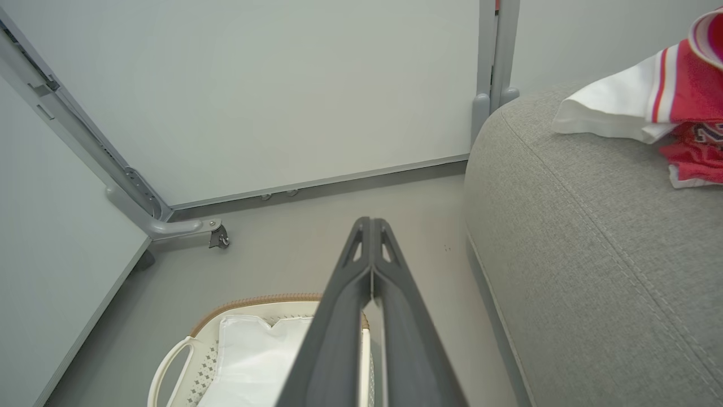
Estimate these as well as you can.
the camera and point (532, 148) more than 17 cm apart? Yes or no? yes
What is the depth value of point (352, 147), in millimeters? 740
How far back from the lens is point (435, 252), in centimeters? 63.2
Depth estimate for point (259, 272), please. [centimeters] 70.1
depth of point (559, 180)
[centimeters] 27.1
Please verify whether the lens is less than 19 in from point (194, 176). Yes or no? no
